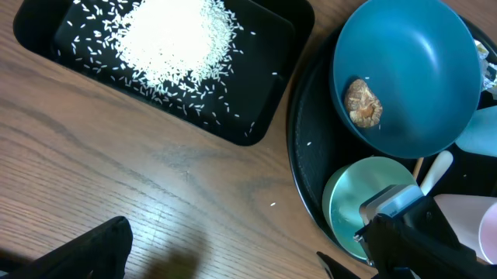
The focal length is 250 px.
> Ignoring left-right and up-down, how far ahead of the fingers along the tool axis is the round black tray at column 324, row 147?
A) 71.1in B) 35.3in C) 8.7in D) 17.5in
C)
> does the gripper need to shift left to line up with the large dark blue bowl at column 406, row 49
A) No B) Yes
A)
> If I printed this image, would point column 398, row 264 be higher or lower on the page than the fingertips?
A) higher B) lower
B)
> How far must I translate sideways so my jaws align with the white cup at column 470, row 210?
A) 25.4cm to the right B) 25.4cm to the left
A)
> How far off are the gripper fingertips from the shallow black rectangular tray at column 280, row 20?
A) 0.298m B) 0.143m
A)
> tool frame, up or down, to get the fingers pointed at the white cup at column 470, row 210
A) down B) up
A)
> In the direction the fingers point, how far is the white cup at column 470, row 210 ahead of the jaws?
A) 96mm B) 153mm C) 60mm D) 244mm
B)
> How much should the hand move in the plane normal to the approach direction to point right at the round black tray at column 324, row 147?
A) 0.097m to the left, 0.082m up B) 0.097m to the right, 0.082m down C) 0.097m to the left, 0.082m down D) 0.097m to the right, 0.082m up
B)
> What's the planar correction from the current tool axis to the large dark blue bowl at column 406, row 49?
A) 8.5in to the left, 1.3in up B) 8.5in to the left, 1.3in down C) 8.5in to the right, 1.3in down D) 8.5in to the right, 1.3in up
D)
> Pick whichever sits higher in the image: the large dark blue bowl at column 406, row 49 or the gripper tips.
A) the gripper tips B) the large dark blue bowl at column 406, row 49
B)
